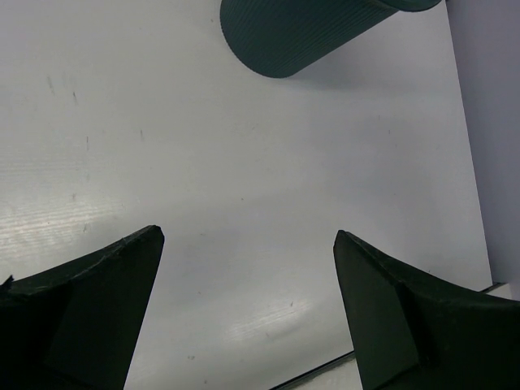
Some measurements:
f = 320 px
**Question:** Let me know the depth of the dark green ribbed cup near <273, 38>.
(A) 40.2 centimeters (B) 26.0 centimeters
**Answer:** A

